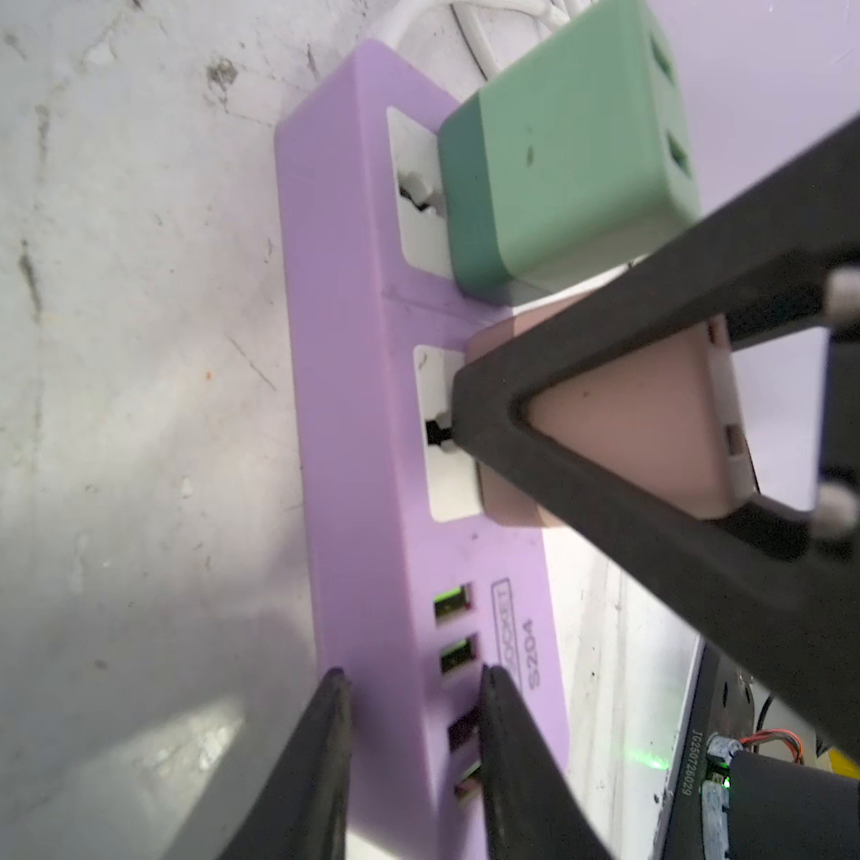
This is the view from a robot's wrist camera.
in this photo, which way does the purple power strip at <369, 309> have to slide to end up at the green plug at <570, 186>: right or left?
right

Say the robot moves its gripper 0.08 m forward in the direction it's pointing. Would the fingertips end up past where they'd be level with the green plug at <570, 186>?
yes

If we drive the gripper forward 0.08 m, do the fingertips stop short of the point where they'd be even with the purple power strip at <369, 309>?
no

